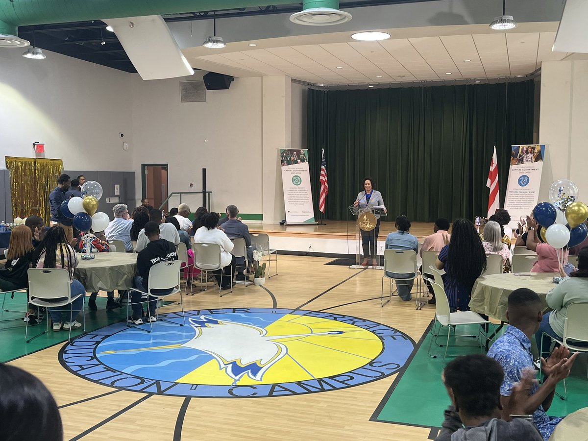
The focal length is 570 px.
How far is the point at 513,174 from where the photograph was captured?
40.7 feet

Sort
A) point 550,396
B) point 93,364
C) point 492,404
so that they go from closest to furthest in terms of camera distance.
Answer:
point 492,404
point 550,396
point 93,364

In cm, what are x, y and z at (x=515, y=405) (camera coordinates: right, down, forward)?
(96, 81, 247)

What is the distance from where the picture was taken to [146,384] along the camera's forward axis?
15.3ft

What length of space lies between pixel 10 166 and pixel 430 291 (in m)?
9.67

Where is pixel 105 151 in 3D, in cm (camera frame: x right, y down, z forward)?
(-524, -191, 1574)

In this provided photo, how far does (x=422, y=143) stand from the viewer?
1639cm

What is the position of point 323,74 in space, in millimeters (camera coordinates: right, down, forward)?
(763, -3765, 14570)

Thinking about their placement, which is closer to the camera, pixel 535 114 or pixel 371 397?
pixel 371 397

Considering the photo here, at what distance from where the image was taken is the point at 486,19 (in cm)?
904

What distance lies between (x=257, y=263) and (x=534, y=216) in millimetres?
4499

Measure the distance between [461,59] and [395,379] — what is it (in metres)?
9.44

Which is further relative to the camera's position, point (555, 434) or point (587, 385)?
point (587, 385)

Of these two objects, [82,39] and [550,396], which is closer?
[550,396]

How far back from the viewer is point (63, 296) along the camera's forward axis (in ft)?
19.1

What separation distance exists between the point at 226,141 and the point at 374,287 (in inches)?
328

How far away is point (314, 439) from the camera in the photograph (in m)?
3.65

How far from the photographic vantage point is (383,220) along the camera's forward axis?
1702 cm

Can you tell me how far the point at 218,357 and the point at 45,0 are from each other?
16.3 feet

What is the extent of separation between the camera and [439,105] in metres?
16.1

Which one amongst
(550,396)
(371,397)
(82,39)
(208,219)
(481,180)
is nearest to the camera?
(550,396)

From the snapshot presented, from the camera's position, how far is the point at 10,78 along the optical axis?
12.7 meters

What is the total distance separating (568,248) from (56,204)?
27.1ft
